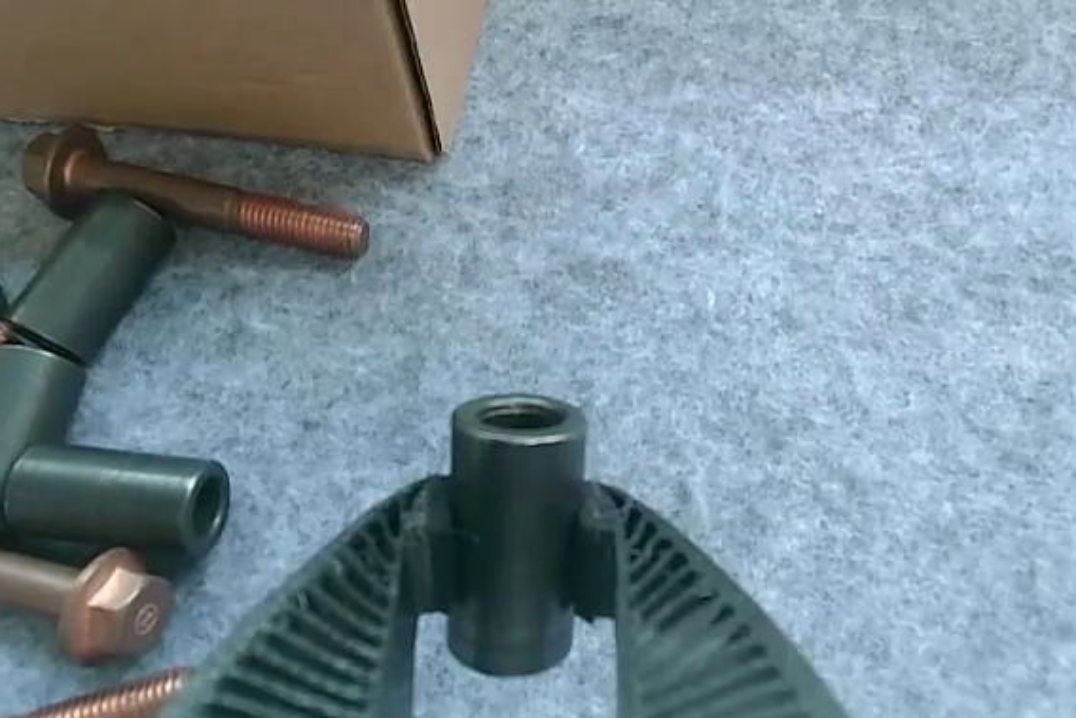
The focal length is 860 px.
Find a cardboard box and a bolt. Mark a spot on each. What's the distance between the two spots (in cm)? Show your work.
Cardboard box: pixel (300, 17), depth ≈ 15.5 cm
Bolt: pixel (110, 605), depth ≈ 13.8 cm
Difference across the image ≈ 10.2 cm
Depth difference = 15.5 - 13.8 = 1.7 cm
Total distance = √(difference across the image² + depth difference²) = √(10.2² + 1.7²) = 10.3 cm
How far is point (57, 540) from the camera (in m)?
0.153
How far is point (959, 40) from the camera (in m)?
0.204
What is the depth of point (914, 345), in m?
0.173
